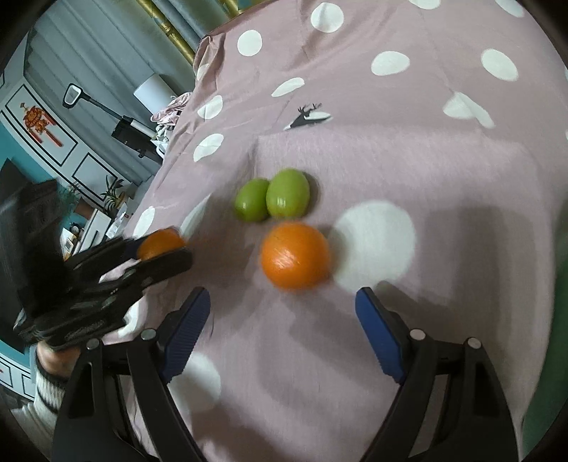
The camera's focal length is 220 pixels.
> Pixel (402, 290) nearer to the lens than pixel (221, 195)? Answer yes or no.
yes
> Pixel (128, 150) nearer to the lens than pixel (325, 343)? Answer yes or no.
no
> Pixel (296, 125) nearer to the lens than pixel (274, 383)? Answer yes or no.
no
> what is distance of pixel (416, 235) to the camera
about 12.6 cm
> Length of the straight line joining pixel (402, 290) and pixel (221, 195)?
about 18.2 cm
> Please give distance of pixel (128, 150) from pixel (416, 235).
about 218.9 cm
